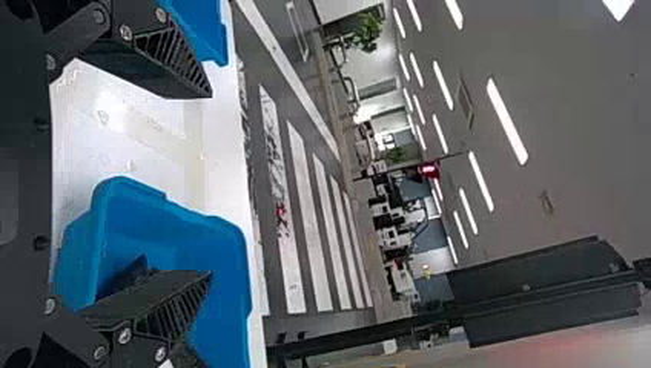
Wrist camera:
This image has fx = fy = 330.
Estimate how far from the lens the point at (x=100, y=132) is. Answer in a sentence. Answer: The camera sees the point at (x=100, y=132) at a depth of 1.3 ft.
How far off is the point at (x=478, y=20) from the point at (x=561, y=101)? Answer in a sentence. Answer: The vector from the point at (x=561, y=101) to the point at (x=478, y=20) has a length of 6.4 ft.
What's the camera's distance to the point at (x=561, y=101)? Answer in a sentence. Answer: The z-distance from the camera to the point at (x=561, y=101) is 10.1 ft.
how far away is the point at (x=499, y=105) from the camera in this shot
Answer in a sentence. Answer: The point at (x=499, y=105) appears at a camera distance of 14.6 ft.
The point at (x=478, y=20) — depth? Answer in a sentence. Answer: The photo places the point at (x=478, y=20) at a depth of 14.4 ft.
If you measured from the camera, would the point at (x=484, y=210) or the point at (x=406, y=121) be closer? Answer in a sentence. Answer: Between the point at (x=484, y=210) and the point at (x=406, y=121), the one that comes first in depth is the point at (x=484, y=210).
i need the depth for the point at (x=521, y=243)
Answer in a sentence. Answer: The point at (x=521, y=243) is at a depth of 17.2 ft.
